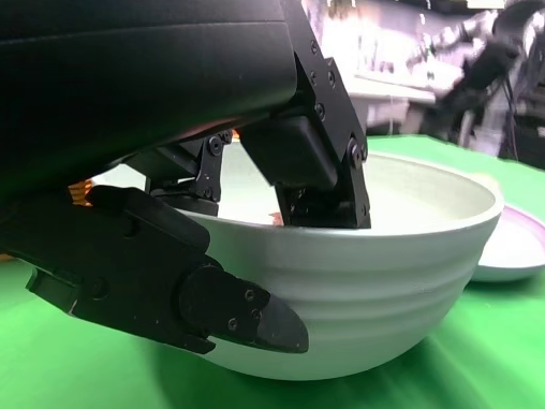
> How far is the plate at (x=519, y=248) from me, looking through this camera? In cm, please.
37 cm
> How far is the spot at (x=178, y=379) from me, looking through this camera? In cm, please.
21 cm
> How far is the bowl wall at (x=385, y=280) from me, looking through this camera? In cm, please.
14 cm
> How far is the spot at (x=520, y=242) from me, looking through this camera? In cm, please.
38 cm
